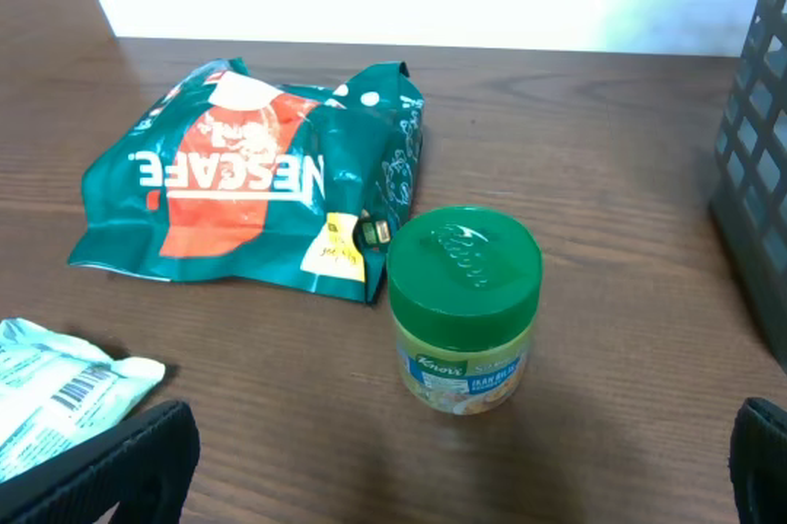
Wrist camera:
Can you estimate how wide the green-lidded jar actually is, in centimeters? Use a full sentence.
Side to side, the width of the green-lidded jar is about 5.9 cm.

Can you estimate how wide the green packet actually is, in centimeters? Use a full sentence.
Side to side, the width of the green packet is about 12.3 cm.

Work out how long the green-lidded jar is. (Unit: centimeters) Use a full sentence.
The longest side of the green-lidded jar is approximately 9.9 cm.

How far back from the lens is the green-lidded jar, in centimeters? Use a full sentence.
From the look of it, the green-lidded jar is 19.9 cm from the camera.

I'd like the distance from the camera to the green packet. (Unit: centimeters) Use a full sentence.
The green packet sits 29.1 cm from the camera.

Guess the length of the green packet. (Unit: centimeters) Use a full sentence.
Judging from the image, the green packet is about 20.1 cm long.

